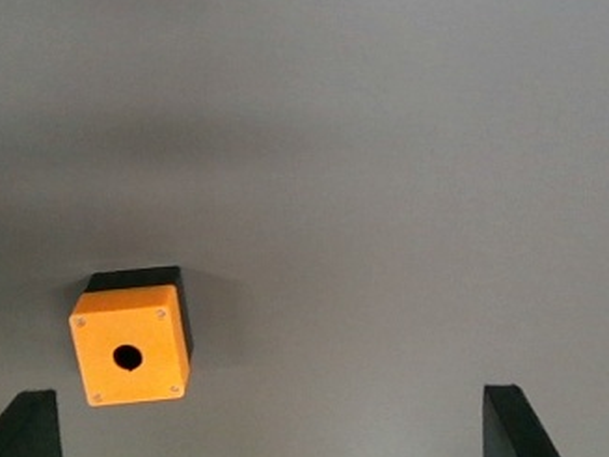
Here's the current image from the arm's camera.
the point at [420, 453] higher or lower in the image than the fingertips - Lower
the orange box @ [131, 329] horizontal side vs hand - Left
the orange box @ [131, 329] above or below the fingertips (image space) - Above
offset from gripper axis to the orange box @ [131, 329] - Left 12.1 centimetres, down 12.0 centimetres
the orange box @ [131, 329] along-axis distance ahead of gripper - 34.4 centimetres
